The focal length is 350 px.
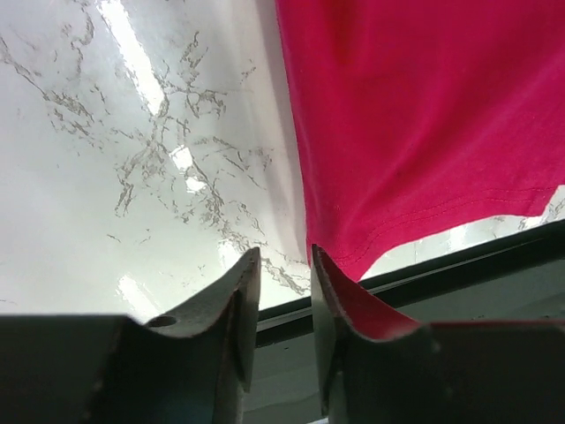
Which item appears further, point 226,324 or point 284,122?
point 284,122

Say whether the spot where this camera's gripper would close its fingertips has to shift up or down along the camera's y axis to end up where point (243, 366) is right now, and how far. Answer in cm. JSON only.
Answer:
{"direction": "down", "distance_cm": 2.1}

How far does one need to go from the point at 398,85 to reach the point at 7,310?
0.221 metres

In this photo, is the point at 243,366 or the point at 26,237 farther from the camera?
the point at 26,237

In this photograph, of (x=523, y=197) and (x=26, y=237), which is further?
(x=523, y=197)

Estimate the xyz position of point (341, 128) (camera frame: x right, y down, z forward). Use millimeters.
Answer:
(22, -35, 143)

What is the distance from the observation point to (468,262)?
219 mm

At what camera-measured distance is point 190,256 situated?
0.179m

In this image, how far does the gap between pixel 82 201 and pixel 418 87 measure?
0.499 ft

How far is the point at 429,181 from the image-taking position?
0.166 meters

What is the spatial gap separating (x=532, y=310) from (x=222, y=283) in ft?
0.855

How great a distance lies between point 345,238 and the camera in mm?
175

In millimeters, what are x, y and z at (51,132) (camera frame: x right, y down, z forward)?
(-92, -32, 133)

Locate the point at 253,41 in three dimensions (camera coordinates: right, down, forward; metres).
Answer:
(-0.012, -0.064, 0.128)

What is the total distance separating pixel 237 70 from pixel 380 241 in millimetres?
111

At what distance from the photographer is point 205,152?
149mm

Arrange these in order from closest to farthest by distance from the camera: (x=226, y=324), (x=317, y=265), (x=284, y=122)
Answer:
(x=226, y=324)
(x=317, y=265)
(x=284, y=122)

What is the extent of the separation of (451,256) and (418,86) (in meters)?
0.117

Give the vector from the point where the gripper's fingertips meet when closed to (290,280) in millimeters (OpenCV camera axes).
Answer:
(3, 20, 51)

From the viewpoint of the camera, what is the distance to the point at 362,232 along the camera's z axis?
17.7 centimetres

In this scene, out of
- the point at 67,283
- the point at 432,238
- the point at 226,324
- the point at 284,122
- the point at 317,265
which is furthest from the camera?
the point at 432,238

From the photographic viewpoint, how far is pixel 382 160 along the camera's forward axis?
0.505ft

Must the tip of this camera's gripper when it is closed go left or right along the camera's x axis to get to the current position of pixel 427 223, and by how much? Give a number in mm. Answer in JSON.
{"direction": "right", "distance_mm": 78}

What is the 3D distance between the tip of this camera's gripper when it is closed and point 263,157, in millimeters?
45

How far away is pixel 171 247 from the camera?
174mm

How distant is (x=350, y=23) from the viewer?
0.414ft
